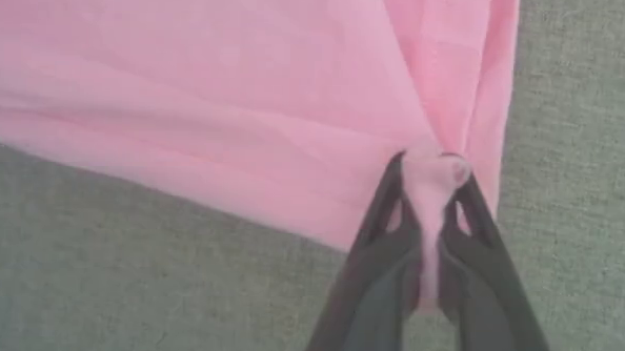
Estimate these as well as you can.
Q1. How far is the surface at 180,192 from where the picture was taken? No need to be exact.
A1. About 16 centimetres.

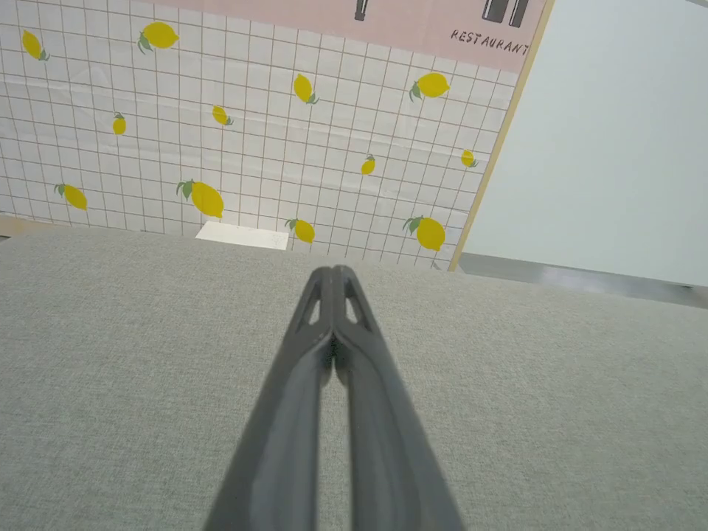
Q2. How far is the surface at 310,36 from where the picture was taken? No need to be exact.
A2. About 72 centimetres.

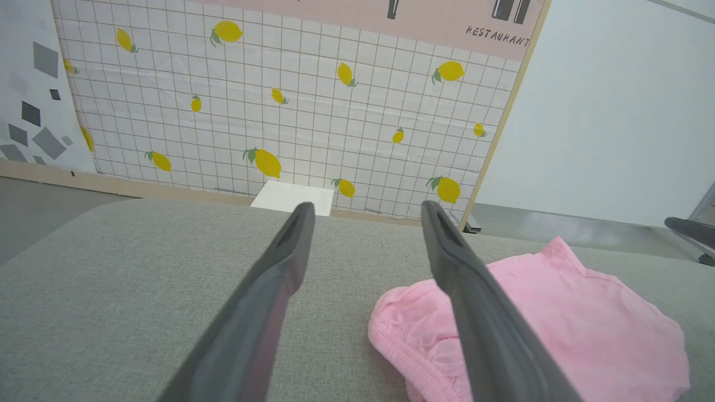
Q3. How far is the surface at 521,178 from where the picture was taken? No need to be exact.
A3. About 106 centimetres.

